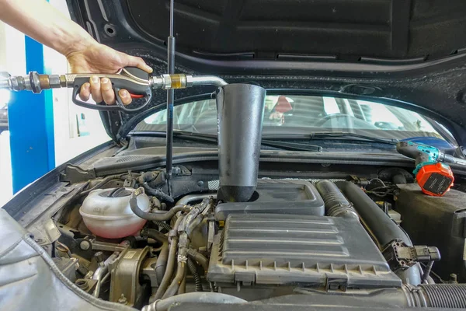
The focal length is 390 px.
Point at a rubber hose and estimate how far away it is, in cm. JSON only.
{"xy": [380, 225], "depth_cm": 97.2}
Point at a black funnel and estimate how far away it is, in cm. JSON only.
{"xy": [238, 140], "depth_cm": 100.5}
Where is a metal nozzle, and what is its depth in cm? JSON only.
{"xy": [184, 81], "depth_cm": 102.7}
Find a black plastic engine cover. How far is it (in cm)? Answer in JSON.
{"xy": [297, 253], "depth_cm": 78.1}
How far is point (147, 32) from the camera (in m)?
1.315
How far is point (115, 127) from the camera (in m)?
1.620
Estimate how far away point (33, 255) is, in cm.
70.5
